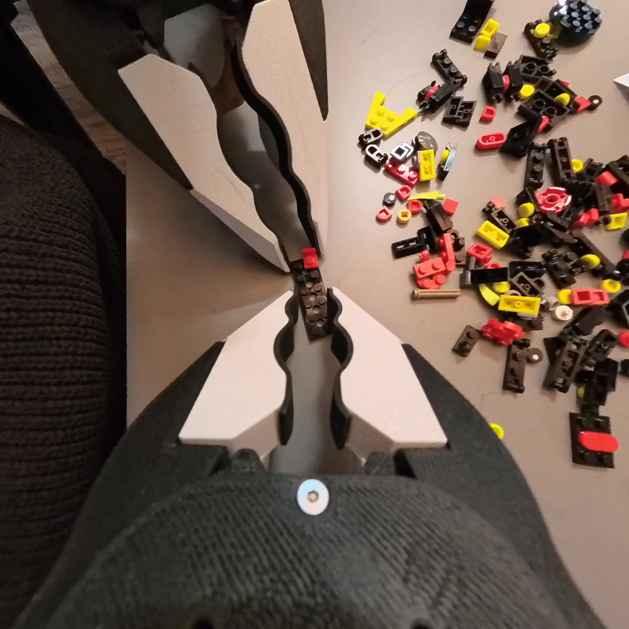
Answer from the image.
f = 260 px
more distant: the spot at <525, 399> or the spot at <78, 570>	the spot at <525, 399>
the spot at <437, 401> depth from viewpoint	73 millimetres
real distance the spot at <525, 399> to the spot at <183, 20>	234 millimetres
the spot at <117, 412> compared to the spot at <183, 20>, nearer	the spot at <183, 20>
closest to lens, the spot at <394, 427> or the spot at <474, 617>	the spot at <474, 617>
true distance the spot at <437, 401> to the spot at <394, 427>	16 millimetres
